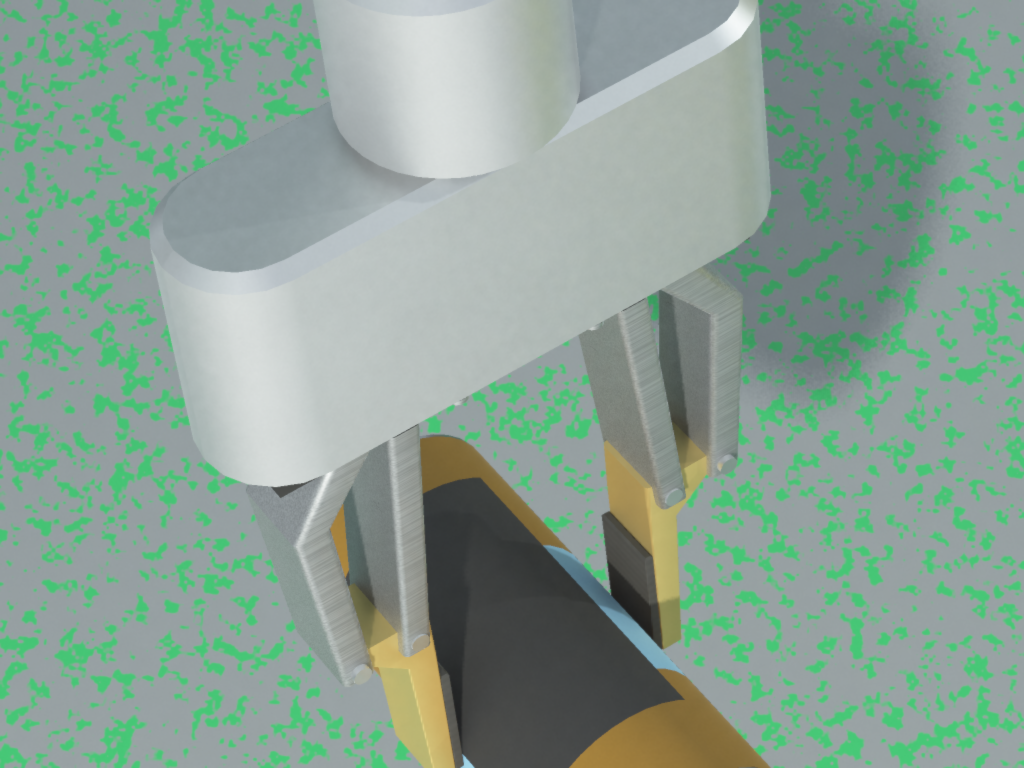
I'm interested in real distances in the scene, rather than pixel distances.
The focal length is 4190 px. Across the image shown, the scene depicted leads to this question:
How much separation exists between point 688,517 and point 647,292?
27.1 centimetres

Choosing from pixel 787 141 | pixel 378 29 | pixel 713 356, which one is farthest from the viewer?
pixel 787 141

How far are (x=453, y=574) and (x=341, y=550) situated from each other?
0.110 ft

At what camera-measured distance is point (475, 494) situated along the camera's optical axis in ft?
3.222

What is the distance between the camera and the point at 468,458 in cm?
99.6

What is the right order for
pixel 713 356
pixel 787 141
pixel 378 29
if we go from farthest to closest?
pixel 787 141, pixel 713 356, pixel 378 29

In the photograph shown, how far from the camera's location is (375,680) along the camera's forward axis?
1.117 meters

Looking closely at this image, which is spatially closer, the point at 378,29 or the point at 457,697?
the point at 378,29

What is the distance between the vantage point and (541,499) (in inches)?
44.93

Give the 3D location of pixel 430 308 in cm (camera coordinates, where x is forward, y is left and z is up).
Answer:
(83.8, 1.6, 1.5)

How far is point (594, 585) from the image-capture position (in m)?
0.969

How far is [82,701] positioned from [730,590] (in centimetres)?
17.6

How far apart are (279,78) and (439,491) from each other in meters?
0.251

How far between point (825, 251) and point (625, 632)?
0.815 ft

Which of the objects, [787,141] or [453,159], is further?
[787,141]

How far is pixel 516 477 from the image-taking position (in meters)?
1.144

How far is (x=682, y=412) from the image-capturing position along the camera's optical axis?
94.1 cm

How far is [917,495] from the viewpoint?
3.747ft

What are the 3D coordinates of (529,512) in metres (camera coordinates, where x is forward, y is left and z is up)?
(0.987, -0.004, -0.030)

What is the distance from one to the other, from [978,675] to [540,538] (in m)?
0.189

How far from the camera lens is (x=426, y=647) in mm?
923

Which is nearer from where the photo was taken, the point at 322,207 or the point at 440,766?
the point at 322,207

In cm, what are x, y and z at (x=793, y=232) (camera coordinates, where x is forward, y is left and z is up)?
(117.9, -7.9, 4.3)
